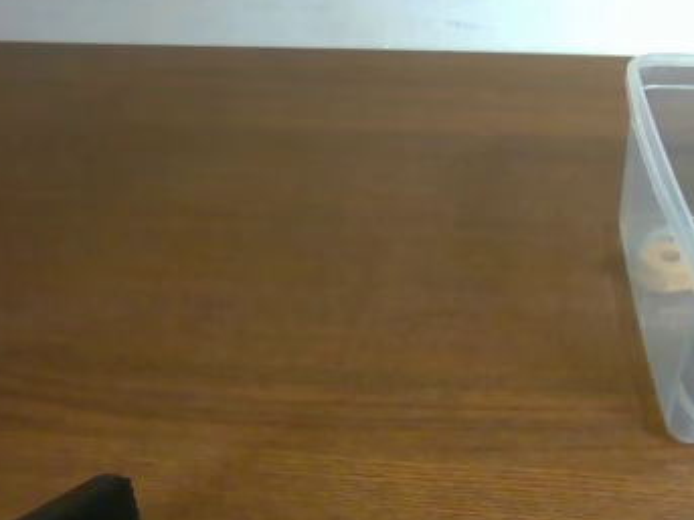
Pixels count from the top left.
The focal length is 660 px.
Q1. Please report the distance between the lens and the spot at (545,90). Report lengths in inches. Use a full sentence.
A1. In camera coordinates, the spot at (545,90) has a depth of 20.5 in.

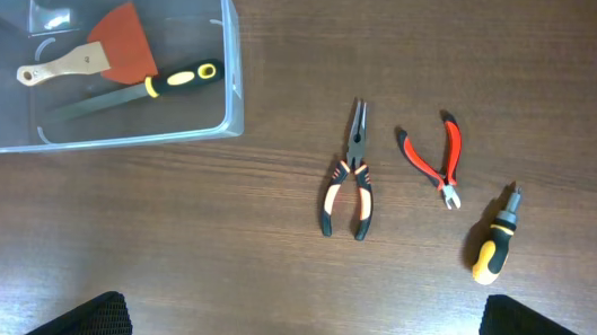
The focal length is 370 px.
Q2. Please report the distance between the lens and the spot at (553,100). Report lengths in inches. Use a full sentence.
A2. In camera coordinates, the spot at (553,100) has a depth of 17.1 in.

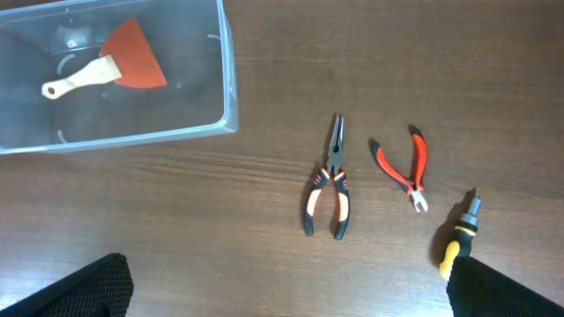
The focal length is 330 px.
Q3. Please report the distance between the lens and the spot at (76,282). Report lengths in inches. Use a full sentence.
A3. In camera coordinates, the spot at (76,282) has a depth of 2.9 in.

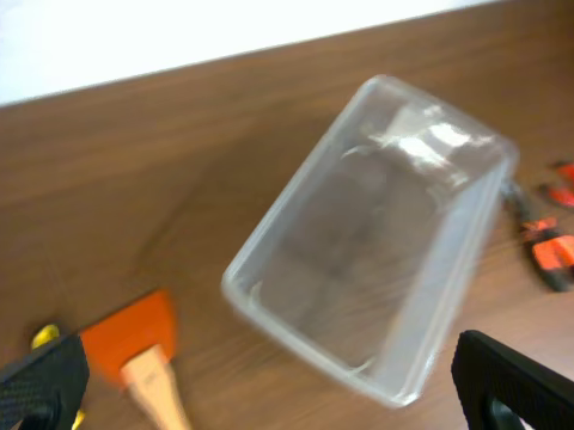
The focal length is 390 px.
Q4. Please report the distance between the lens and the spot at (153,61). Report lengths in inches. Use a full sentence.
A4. In camera coordinates, the spot at (153,61) has a depth of 21.2 in.

